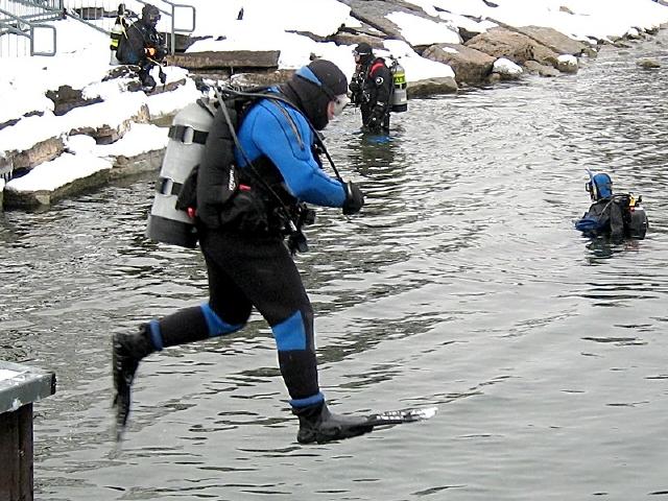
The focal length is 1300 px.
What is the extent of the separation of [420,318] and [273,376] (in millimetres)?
1728

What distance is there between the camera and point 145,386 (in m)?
7.77

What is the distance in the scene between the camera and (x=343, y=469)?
646 centimetres

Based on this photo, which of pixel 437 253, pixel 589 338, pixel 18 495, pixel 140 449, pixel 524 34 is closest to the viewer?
pixel 18 495

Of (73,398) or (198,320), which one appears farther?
(73,398)

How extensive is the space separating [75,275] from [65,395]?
3.09 m

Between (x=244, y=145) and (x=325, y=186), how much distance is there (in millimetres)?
371

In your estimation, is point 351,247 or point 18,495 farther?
point 351,247

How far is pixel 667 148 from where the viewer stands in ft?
57.4

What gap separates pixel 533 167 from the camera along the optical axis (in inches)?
635

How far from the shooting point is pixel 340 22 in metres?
27.3

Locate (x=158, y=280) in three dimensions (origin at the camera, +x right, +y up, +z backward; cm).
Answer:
(-141, -24, -1041)

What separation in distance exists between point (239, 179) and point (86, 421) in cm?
232

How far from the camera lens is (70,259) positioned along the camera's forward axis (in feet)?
36.3

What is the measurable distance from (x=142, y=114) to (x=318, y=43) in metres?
9.52

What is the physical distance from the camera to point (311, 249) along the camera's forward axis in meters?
11.6

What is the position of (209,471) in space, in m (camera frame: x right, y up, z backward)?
(-0.62, -1.09, -6.41)

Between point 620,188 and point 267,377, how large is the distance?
760 centimetres

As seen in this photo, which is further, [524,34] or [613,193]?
[524,34]

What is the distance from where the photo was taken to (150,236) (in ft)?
18.5

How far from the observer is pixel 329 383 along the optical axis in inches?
312

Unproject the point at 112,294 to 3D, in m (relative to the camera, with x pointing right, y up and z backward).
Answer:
(-1.69, -0.34, -9.88)

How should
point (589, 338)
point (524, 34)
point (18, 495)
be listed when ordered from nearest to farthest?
point (18, 495) → point (589, 338) → point (524, 34)
